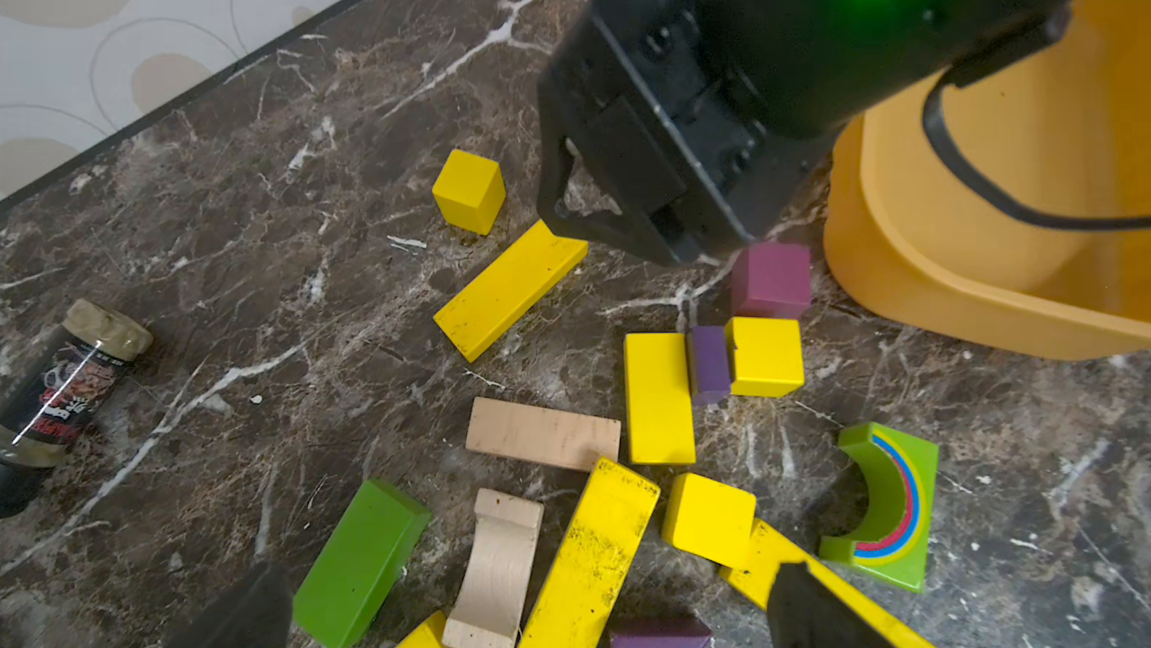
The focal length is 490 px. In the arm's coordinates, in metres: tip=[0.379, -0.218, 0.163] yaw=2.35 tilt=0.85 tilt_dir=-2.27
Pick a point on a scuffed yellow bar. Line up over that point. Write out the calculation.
Scuffed yellow bar: pixel (585, 575)
Spot straight below the gripper: (559, 549)
Error right in the picture ≈ 0.011 m
Error up in the picture ≈ -0.010 m
Picture right, in the arm's axes = (cos(yaw), sin(yaw)) = (cos(2.35), sin(2.35)) = (-0.703, 0.711)
Picture up, in the arm's axes = (-sin(yaw), cos(yaw)) = (-0.711, -0.703)
Move = error right × picture right + error up × picture up = 0.011 × (-0.703, 0.711) + (-0.010) × (-0.711, -0.703) = (-0.001, 0.015) m
New position = tip + move = (0.379, -0.218) + (-0.001, 0.015) = (0.378, -0.203) m
Length of the move = √((-0.001)² + 0.015²) = 0.015 m
Lined up before moving (within 0.02 m)? 0.015 < 0.02, so yes
